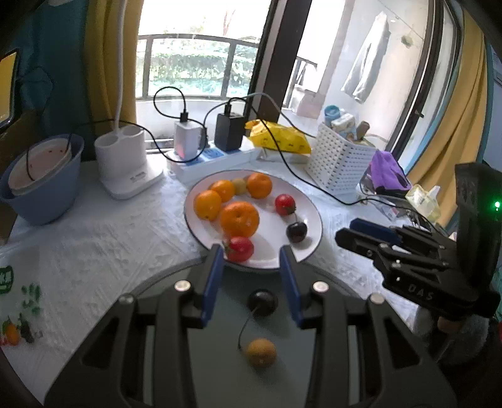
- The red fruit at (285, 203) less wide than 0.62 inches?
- No
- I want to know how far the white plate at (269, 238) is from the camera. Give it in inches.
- About 9.4 inches.
